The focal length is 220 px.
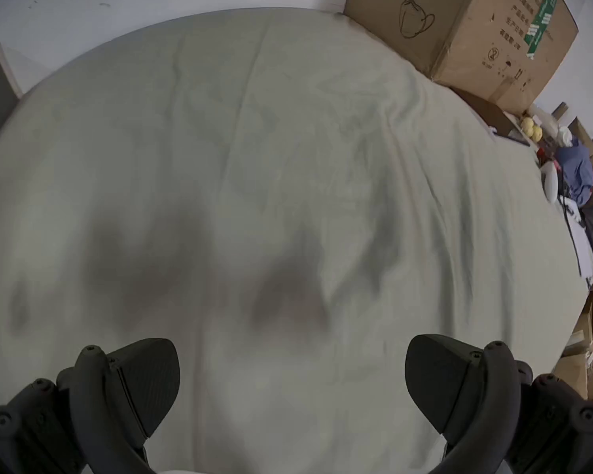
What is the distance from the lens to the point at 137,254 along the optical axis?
6.00 inches

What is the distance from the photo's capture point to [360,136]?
0.773 feet

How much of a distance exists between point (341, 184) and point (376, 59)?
38.2 cm

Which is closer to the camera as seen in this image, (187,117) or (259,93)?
(187,117)

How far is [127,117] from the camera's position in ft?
0.691

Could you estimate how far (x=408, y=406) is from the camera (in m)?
0.134

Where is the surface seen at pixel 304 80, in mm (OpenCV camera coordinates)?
(12, -224, 272)

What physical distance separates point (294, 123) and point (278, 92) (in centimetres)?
6.8

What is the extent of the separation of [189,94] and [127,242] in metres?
0.209

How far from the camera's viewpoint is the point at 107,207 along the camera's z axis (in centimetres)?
16.3

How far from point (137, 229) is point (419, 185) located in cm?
28.1

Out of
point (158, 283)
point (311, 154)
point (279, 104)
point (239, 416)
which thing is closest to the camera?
point (239, 416)

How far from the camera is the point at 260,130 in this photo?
0.718 feet

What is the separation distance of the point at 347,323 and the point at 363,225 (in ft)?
0.277

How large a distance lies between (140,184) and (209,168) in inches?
2.79

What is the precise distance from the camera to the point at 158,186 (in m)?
0.179

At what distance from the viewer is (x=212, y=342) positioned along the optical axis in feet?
0.453

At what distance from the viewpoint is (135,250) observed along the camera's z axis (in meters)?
0.153

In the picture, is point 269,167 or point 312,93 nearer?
point 269,167

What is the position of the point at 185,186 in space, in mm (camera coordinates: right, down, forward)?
(-99, -45, 182)

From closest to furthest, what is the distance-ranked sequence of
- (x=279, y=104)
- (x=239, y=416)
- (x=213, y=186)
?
(x=239, y=416)
(x=213, y=186)
(x=279, y=104)

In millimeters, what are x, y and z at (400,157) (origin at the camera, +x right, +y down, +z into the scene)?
(121, -91, 232)
